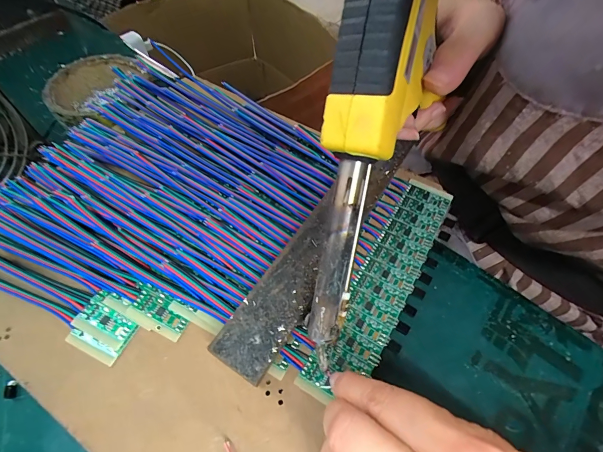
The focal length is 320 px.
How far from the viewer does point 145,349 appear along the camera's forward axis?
0.181 meters

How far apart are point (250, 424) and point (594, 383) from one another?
0.211 metres

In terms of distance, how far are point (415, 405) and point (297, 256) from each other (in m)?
0.097

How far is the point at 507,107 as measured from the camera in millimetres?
177

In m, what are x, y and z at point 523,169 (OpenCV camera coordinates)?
(0.135, -0.034, 0.196)

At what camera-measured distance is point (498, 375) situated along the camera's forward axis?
0.205 m

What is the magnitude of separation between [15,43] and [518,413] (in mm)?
589

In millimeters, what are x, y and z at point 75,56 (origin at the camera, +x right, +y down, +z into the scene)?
(-264, -198, 378)

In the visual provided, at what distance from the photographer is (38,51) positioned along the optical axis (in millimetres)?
373

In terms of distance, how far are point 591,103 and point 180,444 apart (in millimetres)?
254

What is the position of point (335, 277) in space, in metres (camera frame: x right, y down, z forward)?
(0.015, 0.023, 0.148)

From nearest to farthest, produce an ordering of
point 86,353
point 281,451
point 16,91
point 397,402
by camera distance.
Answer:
point 397,402, point 281,451, point 86,353, point 16,91

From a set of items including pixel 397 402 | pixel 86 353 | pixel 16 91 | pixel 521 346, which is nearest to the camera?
pixel 397 402

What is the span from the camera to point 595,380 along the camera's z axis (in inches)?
7.98

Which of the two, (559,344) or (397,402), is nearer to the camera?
(397,402)

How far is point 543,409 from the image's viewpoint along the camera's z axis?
7.66 inches

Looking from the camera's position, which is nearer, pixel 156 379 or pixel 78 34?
pixel 156 379

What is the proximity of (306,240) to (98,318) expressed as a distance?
128 millimetres

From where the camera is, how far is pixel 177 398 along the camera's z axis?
0.167 m

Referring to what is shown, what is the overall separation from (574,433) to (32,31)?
2.024 feet

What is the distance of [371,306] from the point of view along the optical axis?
194 mm

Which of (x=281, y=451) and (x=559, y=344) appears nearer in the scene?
(x=281, y=451)

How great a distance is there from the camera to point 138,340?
183 mm
